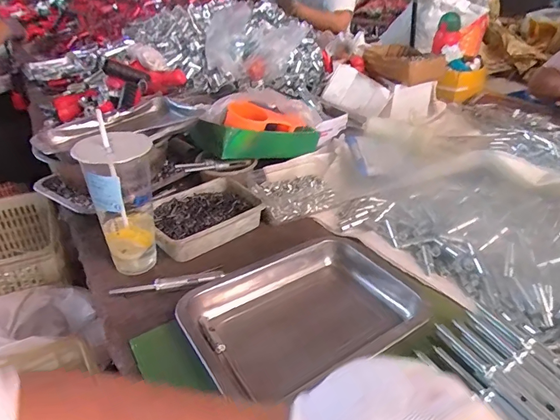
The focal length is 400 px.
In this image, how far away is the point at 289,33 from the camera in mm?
1009

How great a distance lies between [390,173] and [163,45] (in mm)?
788

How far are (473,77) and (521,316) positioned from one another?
919mm

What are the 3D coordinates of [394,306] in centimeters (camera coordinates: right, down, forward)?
(14.0, 11.9, 49.2)

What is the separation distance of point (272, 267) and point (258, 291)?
0.126 feet

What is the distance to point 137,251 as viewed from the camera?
1.801 ft

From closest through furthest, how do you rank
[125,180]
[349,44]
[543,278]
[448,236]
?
[543,278] → [448,236] → [125,180] → [349,44]

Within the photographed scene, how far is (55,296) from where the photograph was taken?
102.8 cm

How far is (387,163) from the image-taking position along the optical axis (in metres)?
0.720

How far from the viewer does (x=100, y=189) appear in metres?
0.472

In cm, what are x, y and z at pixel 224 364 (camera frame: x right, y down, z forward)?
(-6.0, 16.7, 43.5)

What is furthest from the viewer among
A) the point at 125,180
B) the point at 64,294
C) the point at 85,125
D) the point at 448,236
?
the point at 64,294

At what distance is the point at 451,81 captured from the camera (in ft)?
3.709

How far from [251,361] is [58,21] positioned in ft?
8.157

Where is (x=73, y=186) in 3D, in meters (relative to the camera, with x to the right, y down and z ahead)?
(-0.353, -0.039, 0.687)

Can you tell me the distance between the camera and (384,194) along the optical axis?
0.685 metres

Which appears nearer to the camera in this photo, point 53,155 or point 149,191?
point 53,155

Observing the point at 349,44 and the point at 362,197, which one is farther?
the point at 349,44

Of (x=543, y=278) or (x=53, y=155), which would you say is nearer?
(x=543, y=278)

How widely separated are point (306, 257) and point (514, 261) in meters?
0.270

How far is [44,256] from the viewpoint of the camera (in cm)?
107.7

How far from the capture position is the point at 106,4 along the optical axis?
1.952m

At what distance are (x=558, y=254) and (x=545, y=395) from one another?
0.755 ft
